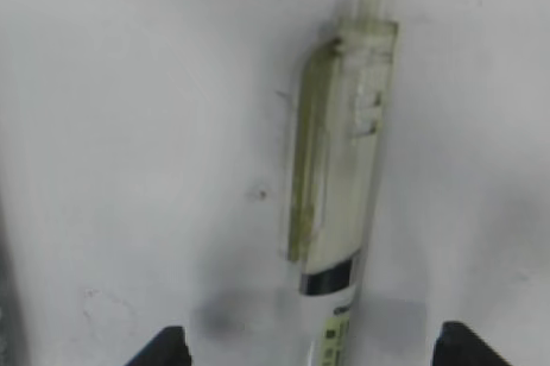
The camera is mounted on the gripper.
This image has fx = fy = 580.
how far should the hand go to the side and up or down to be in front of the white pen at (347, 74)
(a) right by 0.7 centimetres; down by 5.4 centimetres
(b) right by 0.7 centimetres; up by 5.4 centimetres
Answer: b
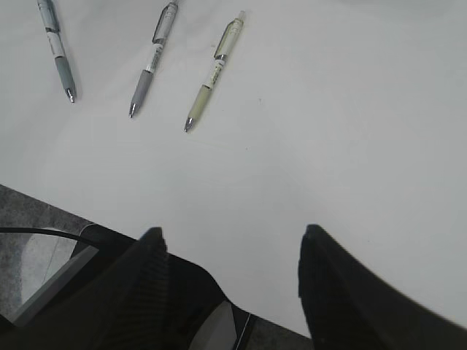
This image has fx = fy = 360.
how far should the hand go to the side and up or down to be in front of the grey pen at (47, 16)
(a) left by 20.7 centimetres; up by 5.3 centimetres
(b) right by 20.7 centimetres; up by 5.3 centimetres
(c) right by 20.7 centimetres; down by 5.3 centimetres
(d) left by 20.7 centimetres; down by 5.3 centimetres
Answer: a
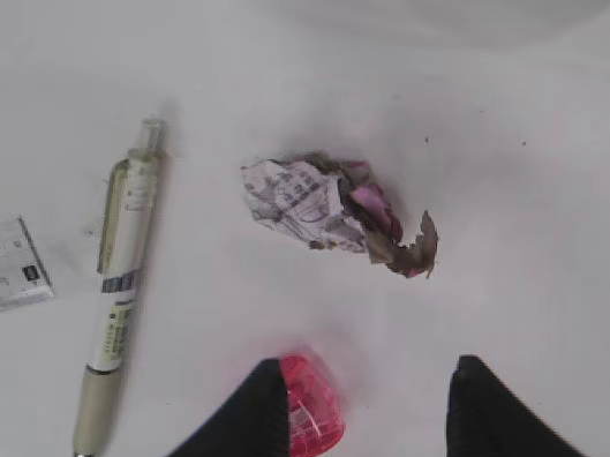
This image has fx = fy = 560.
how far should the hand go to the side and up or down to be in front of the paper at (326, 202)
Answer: left by 1.2 centimetres; up by 0.8 centimetres
